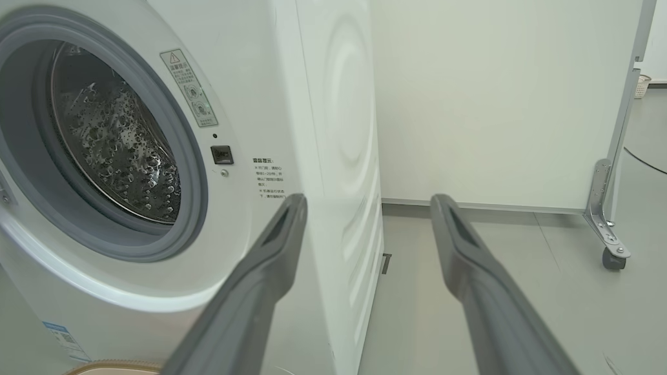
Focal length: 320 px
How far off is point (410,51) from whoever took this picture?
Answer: The camera is 31.3 inches from point (410,51).
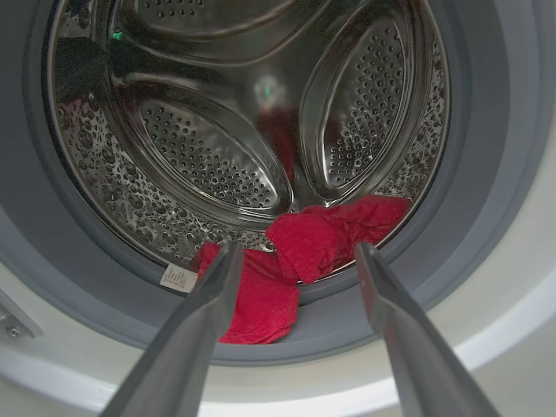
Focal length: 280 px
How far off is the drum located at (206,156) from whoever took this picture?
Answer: The camera is 20.3 inches from the drum located at (206,156).
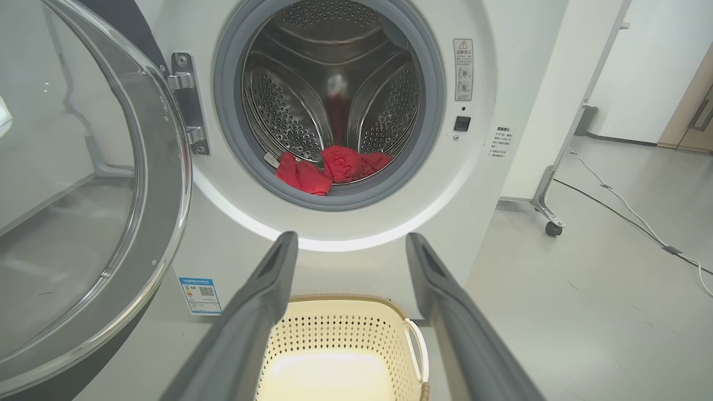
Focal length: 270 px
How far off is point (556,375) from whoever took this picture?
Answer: The camera is 23.1 inches from point (556,375).
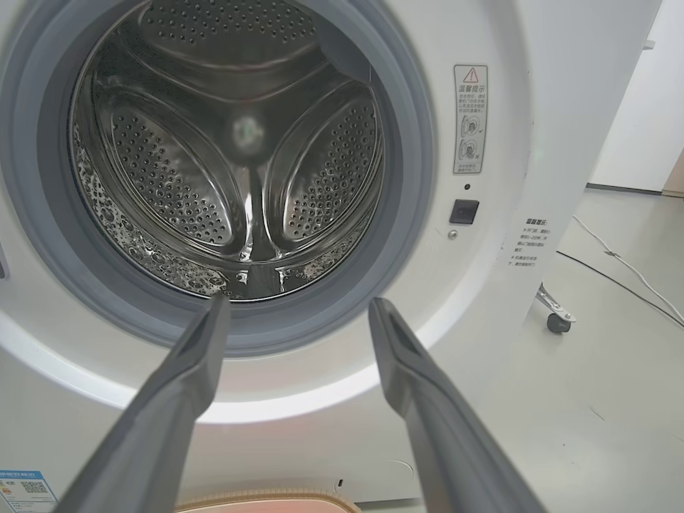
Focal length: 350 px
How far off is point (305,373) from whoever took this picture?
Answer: The camera is 13.4 inches from point (305,373).
